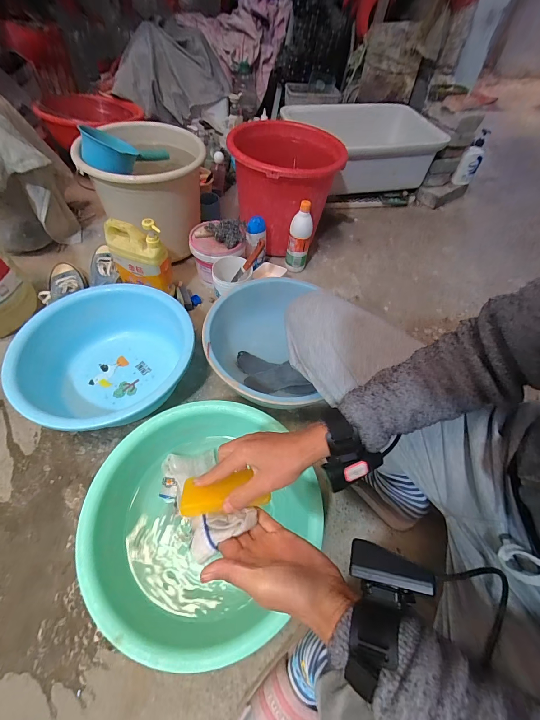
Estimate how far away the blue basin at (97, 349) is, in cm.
68.9
